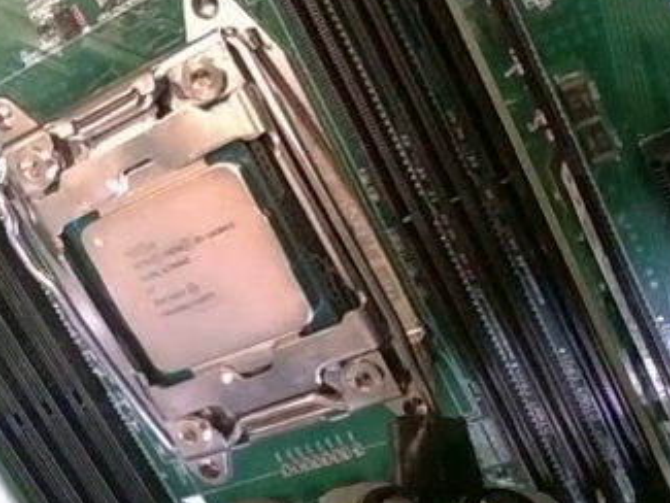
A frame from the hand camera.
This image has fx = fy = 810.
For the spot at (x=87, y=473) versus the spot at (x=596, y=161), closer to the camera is the spot at (x=596, y=161).
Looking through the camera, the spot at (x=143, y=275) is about 17.6 centimetres away.
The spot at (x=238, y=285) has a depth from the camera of 17.0 centimetres.
